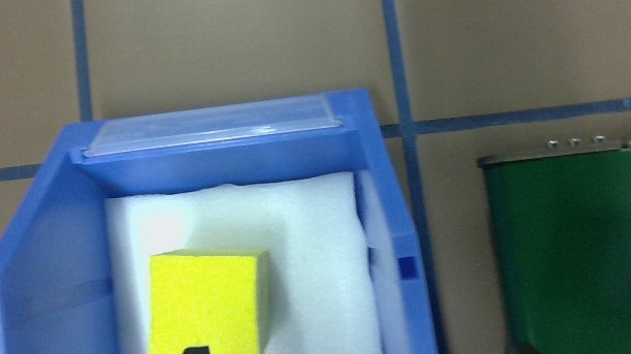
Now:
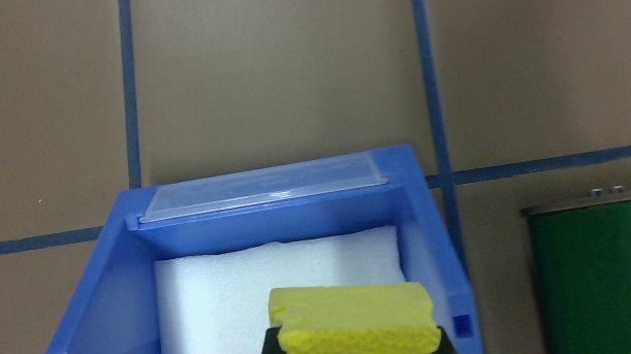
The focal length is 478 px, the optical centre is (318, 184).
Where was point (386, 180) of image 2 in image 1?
[340, 122]
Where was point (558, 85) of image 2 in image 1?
[527, 35]
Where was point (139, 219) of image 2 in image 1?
[84, 152]
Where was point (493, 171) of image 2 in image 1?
[455, 122]
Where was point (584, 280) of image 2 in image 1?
[532, 230]
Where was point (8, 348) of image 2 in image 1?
out of view
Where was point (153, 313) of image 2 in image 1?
[102, 251]
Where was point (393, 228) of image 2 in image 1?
[351, 175]
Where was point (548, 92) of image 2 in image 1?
[517, 42]
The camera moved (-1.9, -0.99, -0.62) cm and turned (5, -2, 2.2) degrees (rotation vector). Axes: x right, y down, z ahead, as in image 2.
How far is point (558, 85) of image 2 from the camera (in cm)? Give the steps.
In image 1: (527, 35)
Lens distortion: small
Corrected for the turn = (527, 35) rotated by (-5, 2, -2.2) degrees = (537, 70)
Disparity in x = 537 - 558 = -21 px
Pixels from centre = 537 - 318 = 219 px
Depth = (focal length × move right - pixels from centre × move ahead) / disparity = (478 × (-1.9) - 219 × (-0.62)) / (-21) = (-908.2 - (-135.78)) / (-21) = -772.42 / (-21) = 36.8 cm
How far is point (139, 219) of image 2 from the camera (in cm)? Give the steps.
In image 1: (84, 152)
Lens distortion: small
Corrected for the turn = (84, 152) rotated by (-5, 2, -2.2) degrees = (104, 202)
Disparity in x = 104 - 139 = -35 px
Pixels from centre = 104 - 318 = -214 px
Depth = (focal length × move right - pixels from centre × move ahead) / disparity = (478 × (-1.9) - (-214) × (-0.62)) / (-35) = (-908.2 - 132.68) / (-35) = -1040.88 / (-35) = 29.7 cm
